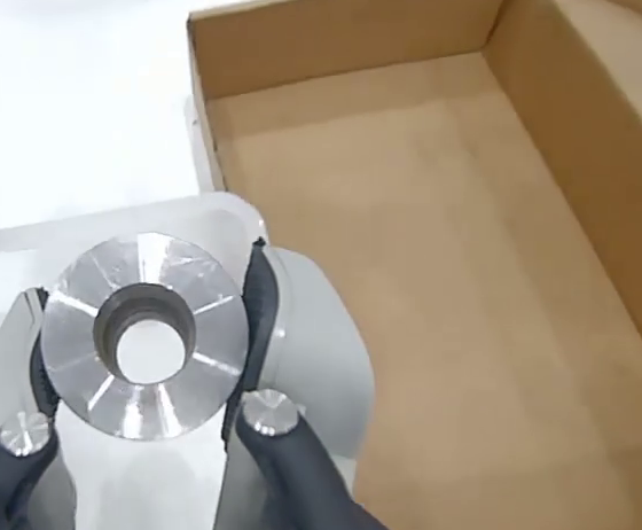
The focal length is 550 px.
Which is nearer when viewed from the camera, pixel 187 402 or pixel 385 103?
pixel 187 402

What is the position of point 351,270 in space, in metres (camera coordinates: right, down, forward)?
(0.014, 0.004, 0.329)

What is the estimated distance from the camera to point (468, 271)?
0.339m

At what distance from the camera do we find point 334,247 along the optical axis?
33.5cm

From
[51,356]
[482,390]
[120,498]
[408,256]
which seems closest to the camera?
[51,356]

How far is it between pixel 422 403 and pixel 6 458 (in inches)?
9.76

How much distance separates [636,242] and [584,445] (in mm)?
109

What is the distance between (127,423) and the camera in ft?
0.313

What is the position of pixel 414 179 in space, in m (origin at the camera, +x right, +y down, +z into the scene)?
(0.053, -0.052, 0.366)

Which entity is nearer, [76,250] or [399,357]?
[76,250]

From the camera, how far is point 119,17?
0.421 m

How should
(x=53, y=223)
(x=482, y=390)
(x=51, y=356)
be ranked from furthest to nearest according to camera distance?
1. (x=482, y=390)
2. (x=53, y=223)
3. (x=51, y=356)

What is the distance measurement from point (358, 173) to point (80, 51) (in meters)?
0.235

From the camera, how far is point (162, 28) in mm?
418

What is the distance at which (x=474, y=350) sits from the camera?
316 millimetres

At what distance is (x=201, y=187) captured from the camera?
0.349 m

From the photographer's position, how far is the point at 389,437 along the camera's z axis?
0.939 feet

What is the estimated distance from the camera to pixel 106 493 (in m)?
0.253

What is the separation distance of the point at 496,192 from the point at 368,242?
87 mm

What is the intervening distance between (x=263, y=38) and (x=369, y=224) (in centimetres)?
13.6

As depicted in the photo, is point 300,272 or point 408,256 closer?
point 300,272

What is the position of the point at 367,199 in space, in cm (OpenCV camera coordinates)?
(2.4, -3.9, 35.4)

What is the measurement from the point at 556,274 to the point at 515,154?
0.085 metres
